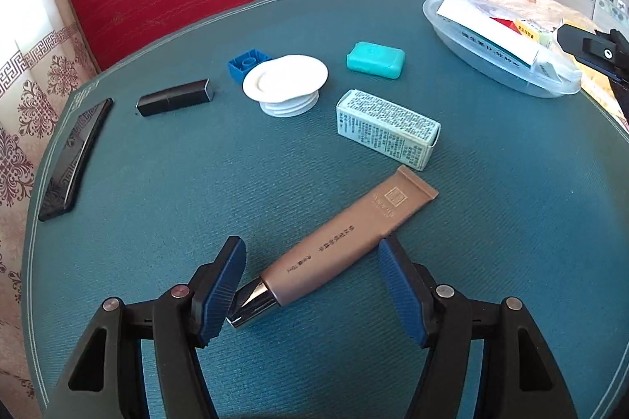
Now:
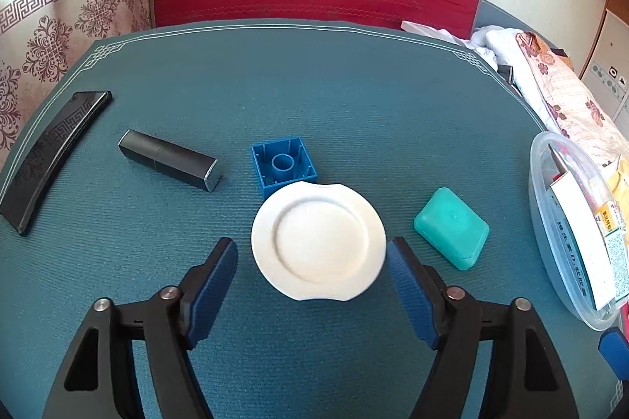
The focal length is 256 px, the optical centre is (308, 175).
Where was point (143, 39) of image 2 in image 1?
[112, 72]
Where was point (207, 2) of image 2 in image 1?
[143, 40]
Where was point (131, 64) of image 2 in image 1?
[113, 86]
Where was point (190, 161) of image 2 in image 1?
[191, 88]
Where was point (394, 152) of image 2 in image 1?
[322, 45]
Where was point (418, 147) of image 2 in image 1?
[339, 38]
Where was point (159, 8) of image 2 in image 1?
[102, 63]
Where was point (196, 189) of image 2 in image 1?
[199, 105]
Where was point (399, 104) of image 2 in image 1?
[319, 24]
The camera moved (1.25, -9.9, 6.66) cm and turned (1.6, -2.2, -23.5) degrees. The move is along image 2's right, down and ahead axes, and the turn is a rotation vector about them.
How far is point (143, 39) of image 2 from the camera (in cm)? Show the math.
Same point in image 1: (112, 72)
Lens distortion: too large to triangulate
Estimated depth ≈ 29.6 cm
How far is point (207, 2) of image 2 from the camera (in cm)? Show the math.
Same point in image 1: (143, 40)
Lens distortion: too large to triangulate
Estimated depth ≈ 80.9 cm
